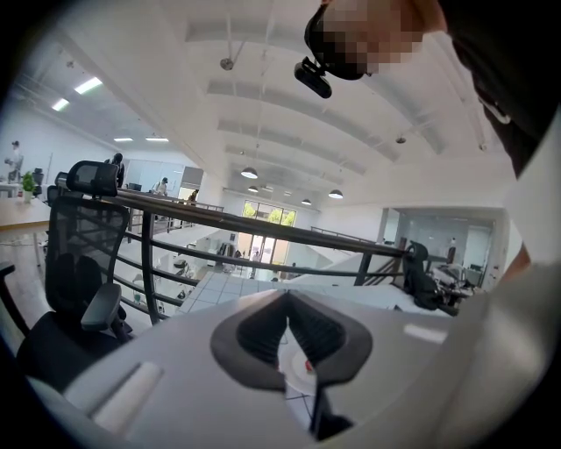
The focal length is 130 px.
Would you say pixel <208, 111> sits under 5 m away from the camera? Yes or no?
yes

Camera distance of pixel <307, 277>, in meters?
2.403 m

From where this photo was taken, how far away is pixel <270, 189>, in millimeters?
6458 mm

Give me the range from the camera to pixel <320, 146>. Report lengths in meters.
4.017 m

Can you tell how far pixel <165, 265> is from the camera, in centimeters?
262.9 cm

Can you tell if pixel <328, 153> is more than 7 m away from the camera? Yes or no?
no

